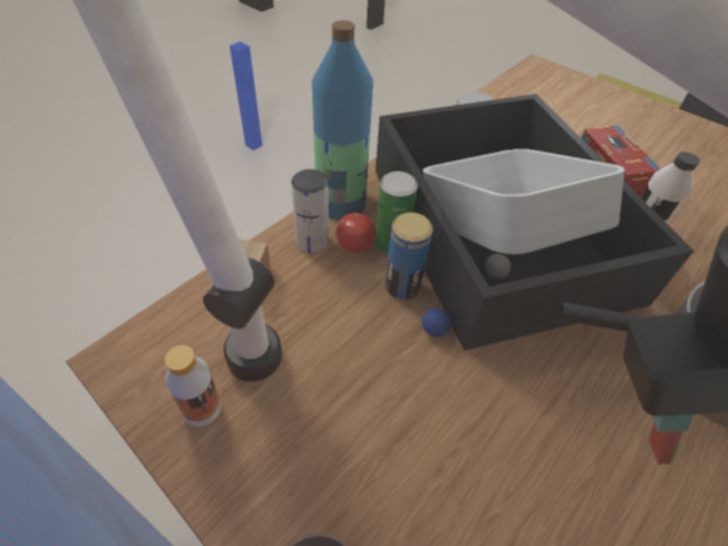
1. Report the depth value at the surface at (464, 178).
85cm or so.
2. State how much farther from the camera the bottle near (342, 122) is than the surface at (666, 392).
It's 38cm deeper.
3. Estimate the real-world distance between the bottle near (342, 122) and the can near (392, 205).
It's about 14cm.
